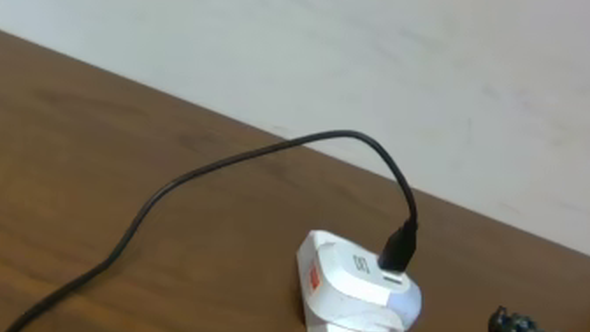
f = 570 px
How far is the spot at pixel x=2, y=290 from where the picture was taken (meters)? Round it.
0.29 m.
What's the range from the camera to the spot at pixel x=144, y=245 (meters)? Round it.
0.38 m.
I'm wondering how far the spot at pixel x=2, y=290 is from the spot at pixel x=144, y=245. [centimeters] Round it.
11 cm.
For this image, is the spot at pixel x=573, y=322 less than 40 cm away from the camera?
Nope.
